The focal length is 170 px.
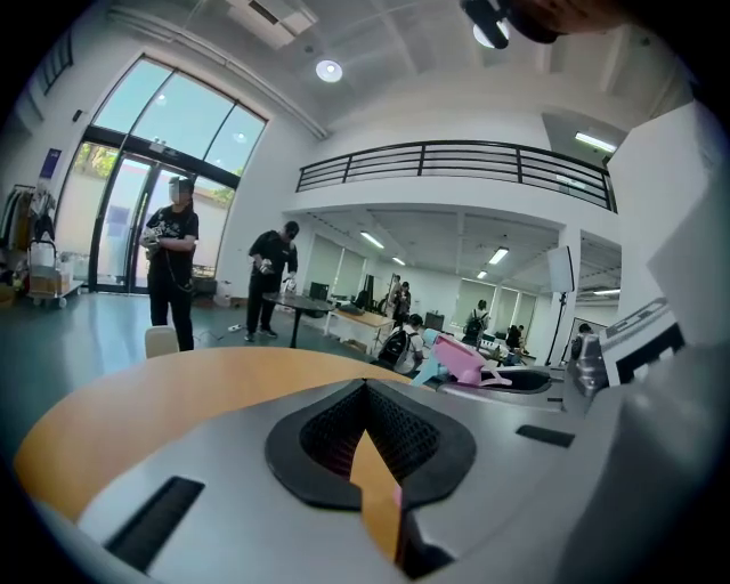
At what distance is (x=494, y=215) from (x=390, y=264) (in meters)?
4.666

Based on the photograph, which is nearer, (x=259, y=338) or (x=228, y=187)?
(x=259, y=338)

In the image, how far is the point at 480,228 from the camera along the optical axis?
2.299m

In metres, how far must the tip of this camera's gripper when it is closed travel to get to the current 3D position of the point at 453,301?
5.863

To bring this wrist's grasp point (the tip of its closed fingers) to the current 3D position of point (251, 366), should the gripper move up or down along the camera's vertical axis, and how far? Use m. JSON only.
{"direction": "down", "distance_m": 0.136}

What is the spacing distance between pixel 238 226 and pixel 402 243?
11.958 feet

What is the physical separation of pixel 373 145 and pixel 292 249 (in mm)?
2321

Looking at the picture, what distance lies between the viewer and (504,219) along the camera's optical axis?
1.819 meters

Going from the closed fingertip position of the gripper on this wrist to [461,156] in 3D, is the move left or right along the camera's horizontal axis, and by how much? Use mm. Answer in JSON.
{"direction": "right", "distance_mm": 1286}

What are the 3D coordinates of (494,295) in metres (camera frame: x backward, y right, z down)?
(-4.734, 4.124, 0.021)

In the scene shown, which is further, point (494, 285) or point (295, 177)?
point (494, 285)

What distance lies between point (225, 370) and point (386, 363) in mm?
1622

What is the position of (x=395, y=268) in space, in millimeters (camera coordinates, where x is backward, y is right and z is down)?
(-6170, 1103, -976)

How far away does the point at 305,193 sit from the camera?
2921 millimetres

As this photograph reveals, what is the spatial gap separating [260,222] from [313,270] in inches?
72.55

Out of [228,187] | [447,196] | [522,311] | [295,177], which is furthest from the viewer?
[522,311]

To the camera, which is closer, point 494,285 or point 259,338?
point 259,338

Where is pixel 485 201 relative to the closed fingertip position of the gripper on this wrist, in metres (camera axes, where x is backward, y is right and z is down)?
(-1.413, 1.311, -1.087)

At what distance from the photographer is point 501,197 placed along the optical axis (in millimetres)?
1433

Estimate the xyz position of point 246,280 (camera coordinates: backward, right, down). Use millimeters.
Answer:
(-2981, -2309, -301)

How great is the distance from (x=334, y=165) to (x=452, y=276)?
4.583 meters

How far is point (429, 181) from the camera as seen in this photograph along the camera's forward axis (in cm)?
182.9

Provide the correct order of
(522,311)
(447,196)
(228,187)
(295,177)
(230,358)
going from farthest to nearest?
(522,311) > (295,177) > (228,187) > (447,196) > (230,358)

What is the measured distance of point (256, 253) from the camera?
5.711 ft

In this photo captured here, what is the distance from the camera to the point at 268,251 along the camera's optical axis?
1812mm

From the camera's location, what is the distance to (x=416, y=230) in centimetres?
321.4

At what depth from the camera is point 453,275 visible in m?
5.221
